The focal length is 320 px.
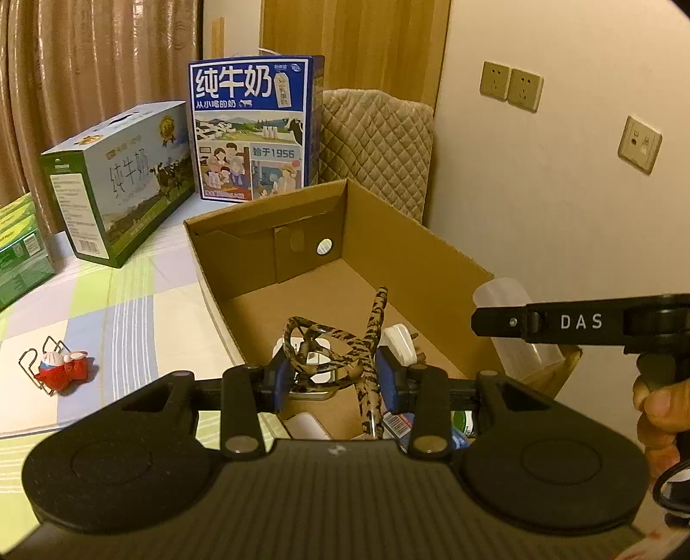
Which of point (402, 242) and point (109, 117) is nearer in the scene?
point (402, 242)

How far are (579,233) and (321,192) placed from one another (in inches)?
22.96

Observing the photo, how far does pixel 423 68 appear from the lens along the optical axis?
0.69 m

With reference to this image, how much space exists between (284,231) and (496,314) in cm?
27.4

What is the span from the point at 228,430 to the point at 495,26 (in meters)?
0.89

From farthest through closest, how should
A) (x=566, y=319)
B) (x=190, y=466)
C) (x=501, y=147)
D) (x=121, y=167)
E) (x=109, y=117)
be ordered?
(x=109, y=117) > (x=501, y=147) > (x=121, y=167) > (x=566, y=319) > (x=190, y=466)

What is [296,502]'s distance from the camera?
4.5 centimetres

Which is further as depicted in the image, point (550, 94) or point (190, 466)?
point (550, 94)

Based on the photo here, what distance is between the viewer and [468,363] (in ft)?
1.06

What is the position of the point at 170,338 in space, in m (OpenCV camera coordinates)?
(-0.200, 0.078, 0.346)

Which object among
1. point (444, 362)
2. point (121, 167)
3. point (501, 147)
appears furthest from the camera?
point (501, 147)

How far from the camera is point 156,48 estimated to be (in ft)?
2.99

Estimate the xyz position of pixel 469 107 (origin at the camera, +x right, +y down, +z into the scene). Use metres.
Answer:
(0.345, -0.435, 0.707)

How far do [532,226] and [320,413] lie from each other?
0.66 m

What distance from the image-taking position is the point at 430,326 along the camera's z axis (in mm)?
360

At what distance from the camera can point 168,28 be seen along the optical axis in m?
0.90

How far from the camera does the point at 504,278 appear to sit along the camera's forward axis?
0.20 metres

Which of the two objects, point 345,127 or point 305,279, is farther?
point 345,127

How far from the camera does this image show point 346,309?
0.40 m

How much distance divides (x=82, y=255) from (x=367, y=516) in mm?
591

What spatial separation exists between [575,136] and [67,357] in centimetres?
92.0

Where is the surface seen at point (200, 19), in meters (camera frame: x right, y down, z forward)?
(-0.547, -1.022, 0.898)

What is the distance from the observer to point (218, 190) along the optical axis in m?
0.58
